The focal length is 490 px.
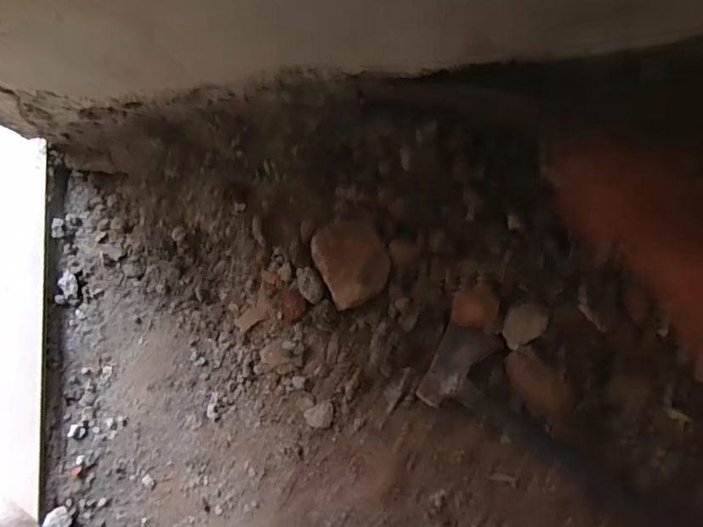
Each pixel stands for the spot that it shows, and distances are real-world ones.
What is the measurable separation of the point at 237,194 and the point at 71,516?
365 millimetres

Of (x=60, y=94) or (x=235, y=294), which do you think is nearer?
(x=60, y=94)

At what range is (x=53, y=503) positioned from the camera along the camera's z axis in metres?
0.491

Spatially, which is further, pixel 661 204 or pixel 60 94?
pixel 661 204

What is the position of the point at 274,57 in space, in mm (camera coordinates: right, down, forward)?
(-61, -163, 390)

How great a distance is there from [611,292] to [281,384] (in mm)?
336

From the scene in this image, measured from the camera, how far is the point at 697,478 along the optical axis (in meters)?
0.458

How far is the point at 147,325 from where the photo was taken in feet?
1.732

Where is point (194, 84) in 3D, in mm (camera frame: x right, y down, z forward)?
(-134, -153, 422)

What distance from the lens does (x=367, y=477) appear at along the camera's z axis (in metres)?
0.487

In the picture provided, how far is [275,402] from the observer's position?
505 mm

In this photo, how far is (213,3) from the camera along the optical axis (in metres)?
0.319

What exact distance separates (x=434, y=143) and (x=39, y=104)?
0.368 m

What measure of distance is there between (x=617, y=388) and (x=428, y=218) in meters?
0.248

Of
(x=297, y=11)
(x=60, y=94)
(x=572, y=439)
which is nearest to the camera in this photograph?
(x=297, y=11)

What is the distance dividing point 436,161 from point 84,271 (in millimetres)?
388

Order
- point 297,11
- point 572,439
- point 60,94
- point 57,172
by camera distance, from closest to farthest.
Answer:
point 297,11 → point 60,94 → point 572,439 → point 57,172

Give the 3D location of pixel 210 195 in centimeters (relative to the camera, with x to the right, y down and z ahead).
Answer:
(-15.0, -7.3, 52.6)

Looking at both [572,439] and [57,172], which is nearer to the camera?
[572,439]

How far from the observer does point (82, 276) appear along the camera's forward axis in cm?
52.3

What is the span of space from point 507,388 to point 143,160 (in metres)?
0.451

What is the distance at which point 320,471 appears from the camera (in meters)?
0.488

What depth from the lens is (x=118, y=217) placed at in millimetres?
533
